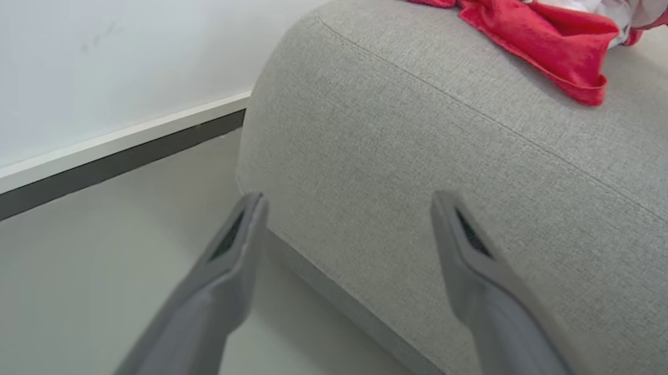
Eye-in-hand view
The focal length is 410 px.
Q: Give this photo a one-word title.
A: Upholstery
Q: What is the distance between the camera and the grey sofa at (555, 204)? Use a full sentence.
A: Looking through the camera, the grey sofa at (555, 204) is about 27.7 cm away.
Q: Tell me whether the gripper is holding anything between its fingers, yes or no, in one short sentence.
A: No, the space between its fingers is empty.
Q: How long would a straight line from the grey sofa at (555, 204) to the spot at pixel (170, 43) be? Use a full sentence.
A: As the crow flies, the grey sofa at (555, 204) to the spot at pixel (170, 43) is 49.7 cm.
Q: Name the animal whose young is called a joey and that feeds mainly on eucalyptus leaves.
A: The koala
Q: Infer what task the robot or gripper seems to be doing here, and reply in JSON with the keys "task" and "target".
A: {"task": "probably picking up or tidying fabric items", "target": "red and white cloth"}
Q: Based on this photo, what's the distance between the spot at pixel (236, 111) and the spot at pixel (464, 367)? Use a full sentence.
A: Between the spot at pixel (236, 111) and the spot at pixel (464, 367), the distance is 54.0 cm.
